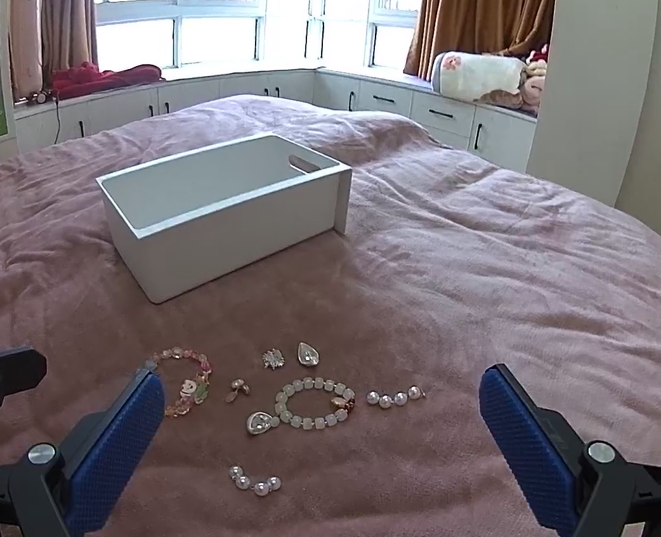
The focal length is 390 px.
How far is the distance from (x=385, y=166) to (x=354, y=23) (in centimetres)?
246.6

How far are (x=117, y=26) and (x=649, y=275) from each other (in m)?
2.596

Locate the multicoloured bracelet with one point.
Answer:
(186, 385)

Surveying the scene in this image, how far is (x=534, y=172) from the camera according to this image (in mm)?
1323

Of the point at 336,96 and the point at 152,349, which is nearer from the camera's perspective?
the point at 152,349

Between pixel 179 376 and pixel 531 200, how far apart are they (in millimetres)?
741

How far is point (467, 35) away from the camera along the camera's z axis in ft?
6.396

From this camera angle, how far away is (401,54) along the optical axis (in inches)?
96.34

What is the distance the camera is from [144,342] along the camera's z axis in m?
0.359

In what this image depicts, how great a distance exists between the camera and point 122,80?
143.4 centimetres

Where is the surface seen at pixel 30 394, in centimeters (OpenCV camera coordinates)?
(-29.0, 12.6, 28.2)

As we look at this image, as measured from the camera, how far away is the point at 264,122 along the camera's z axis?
1.075 metres

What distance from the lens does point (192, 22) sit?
6.779 ft

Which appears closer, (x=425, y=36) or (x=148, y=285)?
(x=148, y=285)

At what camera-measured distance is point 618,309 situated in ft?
1.455

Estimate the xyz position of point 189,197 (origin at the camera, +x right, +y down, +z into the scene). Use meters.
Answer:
(-0.207, -0.104, 0.543)

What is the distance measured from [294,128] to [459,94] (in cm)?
111.9

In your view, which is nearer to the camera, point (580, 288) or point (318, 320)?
point (318, 320)
